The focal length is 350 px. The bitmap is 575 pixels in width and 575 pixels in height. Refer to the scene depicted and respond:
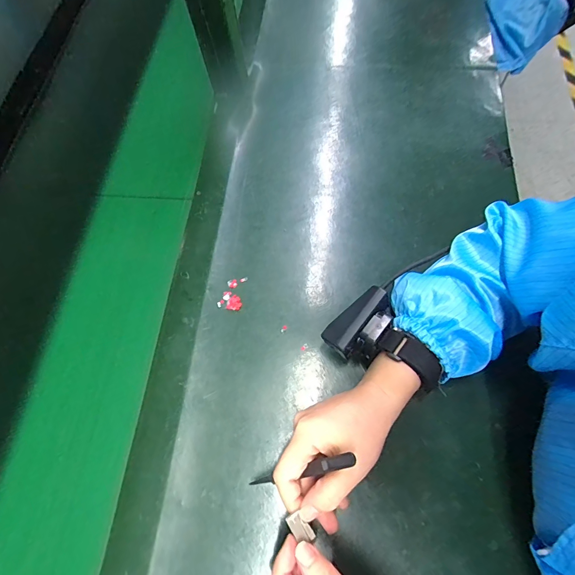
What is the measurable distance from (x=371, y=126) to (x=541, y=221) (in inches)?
10.42

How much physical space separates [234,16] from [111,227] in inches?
11.62

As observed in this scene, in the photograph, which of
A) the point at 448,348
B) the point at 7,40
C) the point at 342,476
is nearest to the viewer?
the point at 342,476

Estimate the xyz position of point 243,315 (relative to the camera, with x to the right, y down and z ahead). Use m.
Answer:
(-0.048, 0.031, 0.375)

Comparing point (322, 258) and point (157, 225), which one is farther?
point (157, 225)

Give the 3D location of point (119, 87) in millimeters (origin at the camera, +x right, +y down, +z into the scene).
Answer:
(-292, -347, 602)

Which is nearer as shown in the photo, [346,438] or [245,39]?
[346,438]

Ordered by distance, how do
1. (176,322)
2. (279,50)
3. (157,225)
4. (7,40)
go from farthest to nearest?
(7,40) > (279,50) > (157,225) > (176,322)

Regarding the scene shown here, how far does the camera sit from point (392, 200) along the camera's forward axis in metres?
0.421

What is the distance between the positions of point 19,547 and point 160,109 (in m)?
0.528

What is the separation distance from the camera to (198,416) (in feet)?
1.099

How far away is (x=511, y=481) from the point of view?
0.996ft

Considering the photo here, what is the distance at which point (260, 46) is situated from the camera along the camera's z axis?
542 millimetres

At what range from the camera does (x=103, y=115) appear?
57.7 cm

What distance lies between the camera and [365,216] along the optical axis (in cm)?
40.9

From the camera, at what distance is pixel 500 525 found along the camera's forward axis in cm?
29.2

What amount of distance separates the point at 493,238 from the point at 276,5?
0.550 metres

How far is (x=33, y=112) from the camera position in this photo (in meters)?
0.538

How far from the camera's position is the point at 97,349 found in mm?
377

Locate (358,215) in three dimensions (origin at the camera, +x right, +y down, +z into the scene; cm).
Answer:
(8.4, -8.5, 40.8)

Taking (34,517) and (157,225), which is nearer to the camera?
(34,517)

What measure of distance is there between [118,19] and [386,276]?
0.667 metres

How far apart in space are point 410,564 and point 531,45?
4.159 feet
